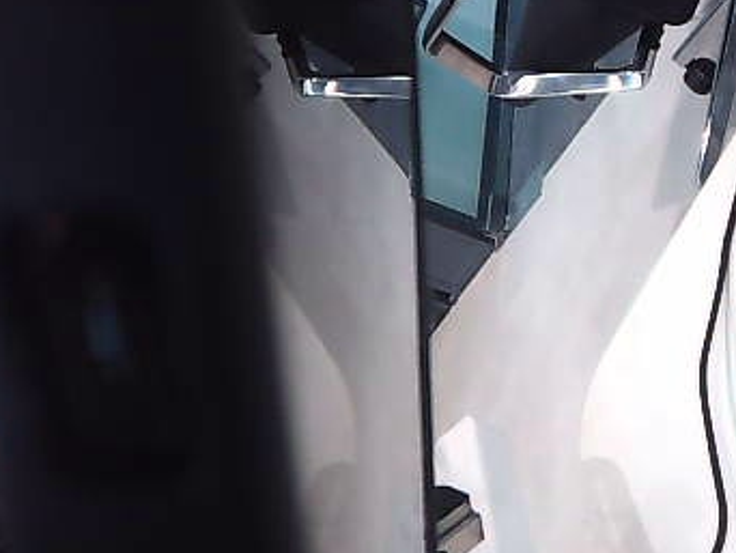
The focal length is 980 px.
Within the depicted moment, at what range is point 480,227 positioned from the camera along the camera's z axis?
296.6 centimetres

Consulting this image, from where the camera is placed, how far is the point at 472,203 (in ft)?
9.873

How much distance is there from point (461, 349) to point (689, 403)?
2346mm

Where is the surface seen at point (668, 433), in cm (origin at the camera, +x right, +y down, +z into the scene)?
(14.3, 7.5, 45.5)

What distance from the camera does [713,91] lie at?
1.690 meters

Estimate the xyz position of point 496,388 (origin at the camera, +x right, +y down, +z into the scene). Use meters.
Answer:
(0.313, 0.274, 2.376)

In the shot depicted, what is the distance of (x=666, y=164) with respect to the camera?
6.101ft

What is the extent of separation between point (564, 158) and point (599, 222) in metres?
0.416

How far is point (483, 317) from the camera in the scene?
2.708 metres

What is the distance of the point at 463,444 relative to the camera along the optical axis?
0.514 m

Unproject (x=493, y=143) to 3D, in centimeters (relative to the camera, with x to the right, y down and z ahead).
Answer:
(38.5, -41.0, 297.1)

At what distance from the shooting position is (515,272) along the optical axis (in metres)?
2.568

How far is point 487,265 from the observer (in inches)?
112.39

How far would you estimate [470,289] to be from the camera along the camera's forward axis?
291.6 cm

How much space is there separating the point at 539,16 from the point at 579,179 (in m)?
0.707
